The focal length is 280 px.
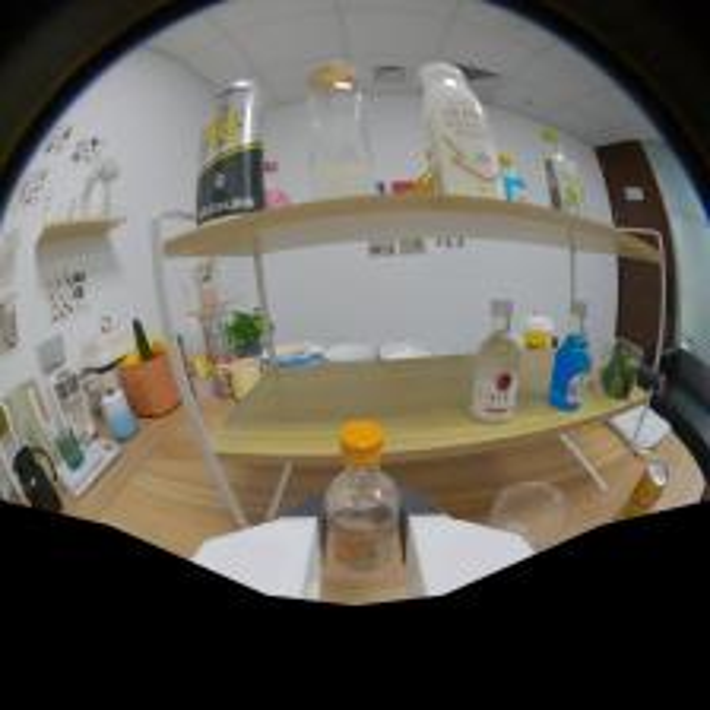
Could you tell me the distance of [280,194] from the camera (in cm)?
25.5

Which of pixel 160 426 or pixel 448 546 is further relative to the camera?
pixel 160 426

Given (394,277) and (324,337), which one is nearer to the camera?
(394,277)

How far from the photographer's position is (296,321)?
2019 mm

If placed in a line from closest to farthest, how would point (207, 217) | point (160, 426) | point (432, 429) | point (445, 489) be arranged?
point (207, 217) → point (432, 429) → point (445, 489) → point (160, 426)

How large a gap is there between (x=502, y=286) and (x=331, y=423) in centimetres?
209.8

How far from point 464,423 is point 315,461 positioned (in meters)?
0.12

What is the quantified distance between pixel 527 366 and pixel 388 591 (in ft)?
1.02

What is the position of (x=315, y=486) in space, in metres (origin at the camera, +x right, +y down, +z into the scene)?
(-0.057, 0.186, 0.364)

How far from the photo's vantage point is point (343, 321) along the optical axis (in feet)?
6.59

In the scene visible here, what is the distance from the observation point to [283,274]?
1911 millimetres

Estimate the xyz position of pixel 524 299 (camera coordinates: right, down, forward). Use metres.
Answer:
(1.362, -0.463, 1.897)

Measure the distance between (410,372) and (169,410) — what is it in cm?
62.8

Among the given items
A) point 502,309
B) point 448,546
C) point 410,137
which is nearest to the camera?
point 448,546

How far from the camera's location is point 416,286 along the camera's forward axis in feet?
6.28

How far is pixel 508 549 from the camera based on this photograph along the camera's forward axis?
0.06 meters

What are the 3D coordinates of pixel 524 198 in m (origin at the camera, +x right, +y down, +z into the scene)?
(0.188, -0.177, 0.225)

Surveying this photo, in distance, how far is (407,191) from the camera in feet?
5.59

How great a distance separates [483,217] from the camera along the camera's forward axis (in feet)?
0.48

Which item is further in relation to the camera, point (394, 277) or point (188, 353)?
point (394, 277)

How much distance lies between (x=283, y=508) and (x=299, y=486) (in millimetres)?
48

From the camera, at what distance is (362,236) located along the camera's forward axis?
259 millimetres

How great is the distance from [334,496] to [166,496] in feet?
1.31
